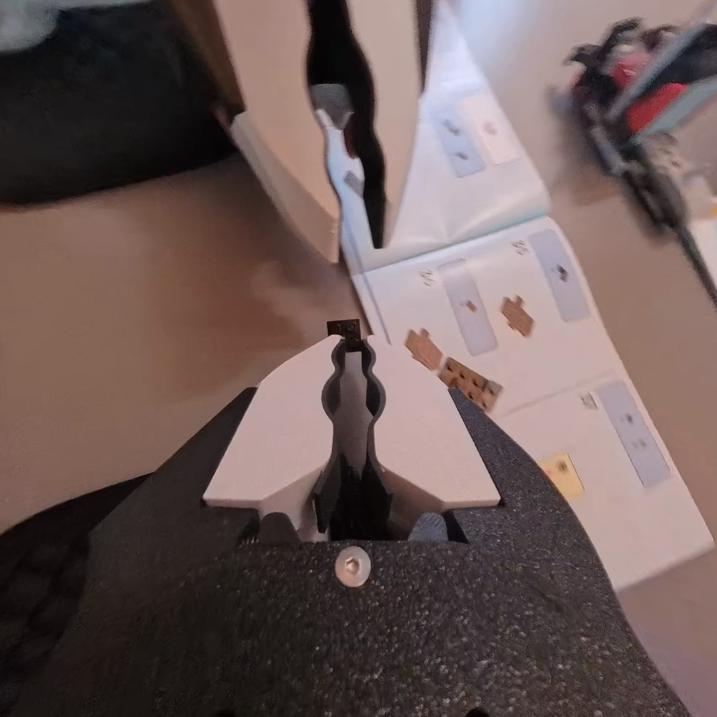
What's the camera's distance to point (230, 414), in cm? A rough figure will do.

9 centimetres.

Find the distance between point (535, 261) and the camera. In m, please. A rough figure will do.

0.18 metres.

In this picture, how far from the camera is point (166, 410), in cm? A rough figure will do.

16 centimetres.

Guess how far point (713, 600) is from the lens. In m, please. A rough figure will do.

0.15 metres.

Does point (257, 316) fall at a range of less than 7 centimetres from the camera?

No.

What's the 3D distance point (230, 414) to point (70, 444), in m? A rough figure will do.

0.13 metres.

